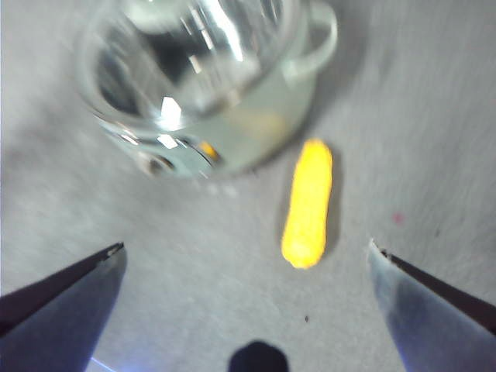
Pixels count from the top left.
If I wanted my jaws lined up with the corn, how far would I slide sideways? Right: 0.056 m.
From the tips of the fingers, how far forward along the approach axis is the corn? 0.220 m.
